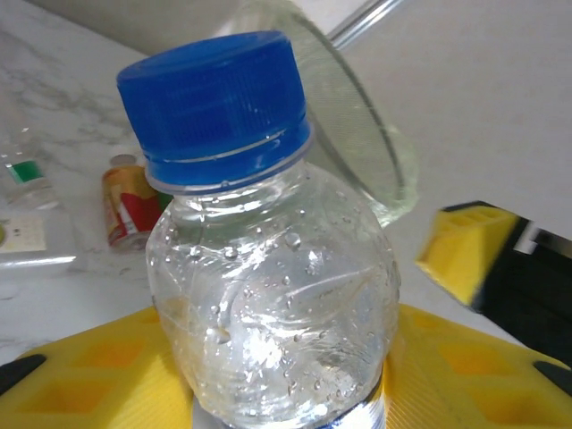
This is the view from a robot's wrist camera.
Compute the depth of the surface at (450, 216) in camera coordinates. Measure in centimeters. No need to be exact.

19 cm

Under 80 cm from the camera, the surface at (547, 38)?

Yes

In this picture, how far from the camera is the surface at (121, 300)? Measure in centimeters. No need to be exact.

40 cm

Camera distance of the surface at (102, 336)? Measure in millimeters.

73 mm

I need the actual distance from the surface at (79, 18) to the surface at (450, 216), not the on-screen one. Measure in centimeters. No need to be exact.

63 cm

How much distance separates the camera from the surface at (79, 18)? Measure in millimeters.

543 mm

